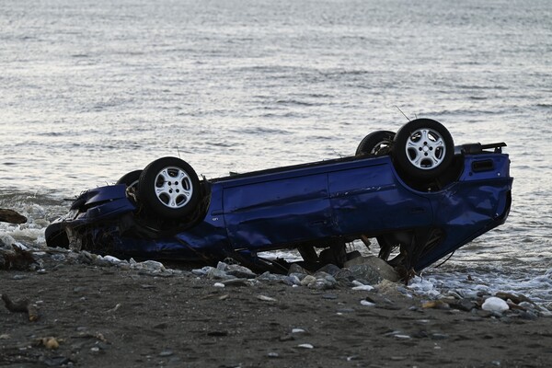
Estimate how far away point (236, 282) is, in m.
14.524
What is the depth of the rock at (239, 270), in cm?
1571.5
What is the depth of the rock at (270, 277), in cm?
1572.8
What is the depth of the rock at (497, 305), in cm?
1363.3
